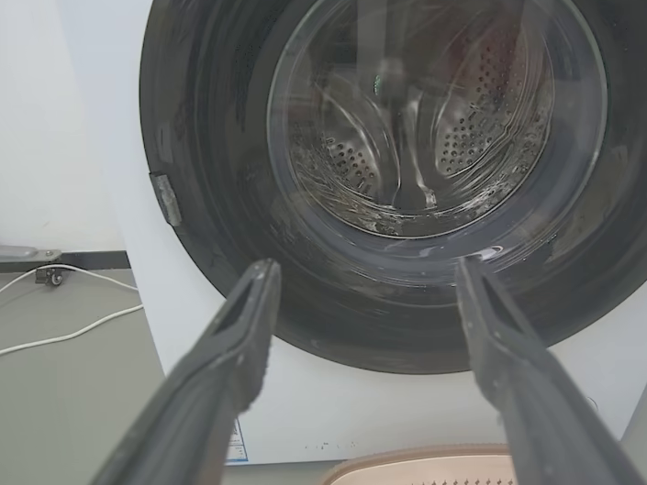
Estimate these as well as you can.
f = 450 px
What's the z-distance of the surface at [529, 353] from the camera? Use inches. It's 2.6 inches away.
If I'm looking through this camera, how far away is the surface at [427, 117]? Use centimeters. Depth: 43.9 centimeters.
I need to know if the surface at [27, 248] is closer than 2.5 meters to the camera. Yep.
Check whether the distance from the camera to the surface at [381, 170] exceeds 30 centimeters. Yep.
